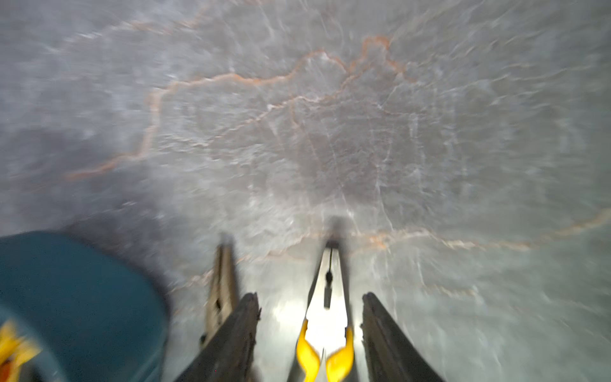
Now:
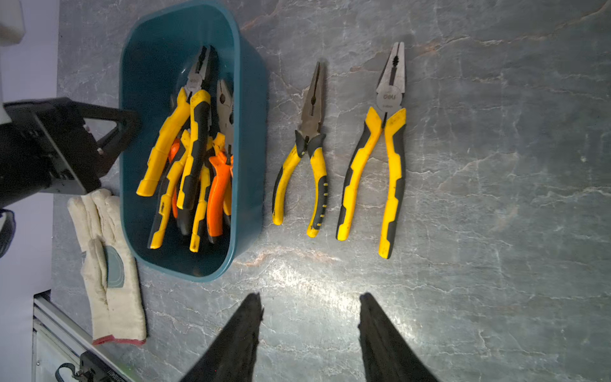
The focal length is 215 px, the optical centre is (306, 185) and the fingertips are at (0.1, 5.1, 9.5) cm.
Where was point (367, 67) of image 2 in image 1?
[291, 254]
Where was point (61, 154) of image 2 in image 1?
out of view
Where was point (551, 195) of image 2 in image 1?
out of view
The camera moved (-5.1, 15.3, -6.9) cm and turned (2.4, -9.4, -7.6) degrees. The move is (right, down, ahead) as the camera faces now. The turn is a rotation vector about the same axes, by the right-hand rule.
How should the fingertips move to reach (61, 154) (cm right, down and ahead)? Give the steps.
In image 1: out of view, so can't triangulate
Depth ~ 15.6 cm
Right of the camera ~ -17.9 cm
Down from the camera ~ -2.1 cm
From the fingertips = (right, down, depth) - fingertips = (-17.9, -2.1, 15.6) - (0.1, 5.1, 9.5) = (-18.0, -7.2, 6.1) cm
Between the fingers? no
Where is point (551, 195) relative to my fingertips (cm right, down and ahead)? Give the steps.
In image 1: out of view, so can't triangulate
Depth ~ 16.1 cm
Right of the camera ~ 18.5 cm
Down from the camera ~ 0.7 cm
From the fingertips = (right, down, depth) - fingertips = (18.5, 0.7, 16.1) - (0.1, 5.1, 9.5) = (18.4, -4.4, 6.6) cm
Between the fingers? no
